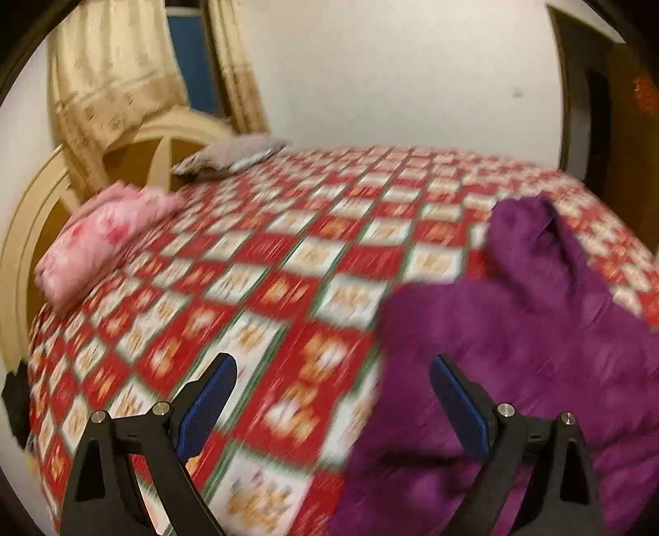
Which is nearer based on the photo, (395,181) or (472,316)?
(472,316)

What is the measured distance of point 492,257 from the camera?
287 millimetres

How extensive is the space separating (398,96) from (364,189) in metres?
1.514

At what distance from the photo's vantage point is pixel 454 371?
0.089 m

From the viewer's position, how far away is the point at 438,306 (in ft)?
0.809

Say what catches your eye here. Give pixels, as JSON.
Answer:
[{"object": "cream headboard", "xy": [25, 248]}]

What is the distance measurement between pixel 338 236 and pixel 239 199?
1.426ft

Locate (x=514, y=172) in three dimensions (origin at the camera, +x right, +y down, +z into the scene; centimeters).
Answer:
(67.9, -41.4, 69.6)

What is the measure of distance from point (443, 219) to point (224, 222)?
500 millimetres

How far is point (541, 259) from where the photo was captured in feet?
0.946

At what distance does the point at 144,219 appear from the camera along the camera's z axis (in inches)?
23.53

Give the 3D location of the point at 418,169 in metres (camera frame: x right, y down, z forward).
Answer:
(0.283, -0.372, 0.735)

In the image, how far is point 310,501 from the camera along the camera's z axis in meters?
0.144

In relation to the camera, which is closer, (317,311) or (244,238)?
(317,311)

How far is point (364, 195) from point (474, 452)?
592mm

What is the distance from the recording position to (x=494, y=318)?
0.225 m

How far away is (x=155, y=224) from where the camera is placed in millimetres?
645

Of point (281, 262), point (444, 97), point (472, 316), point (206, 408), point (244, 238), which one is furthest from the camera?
point (444, 97)
